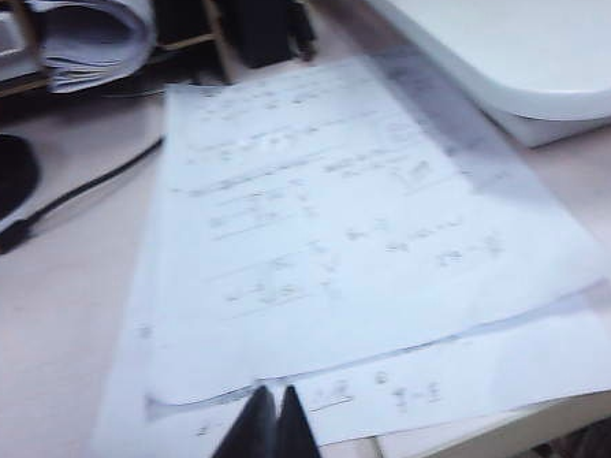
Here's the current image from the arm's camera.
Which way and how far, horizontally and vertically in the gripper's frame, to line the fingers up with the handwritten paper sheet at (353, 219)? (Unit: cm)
Right: 1.3cm, down: 12.7cm
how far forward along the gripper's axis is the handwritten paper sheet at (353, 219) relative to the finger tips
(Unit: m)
About 0.208m
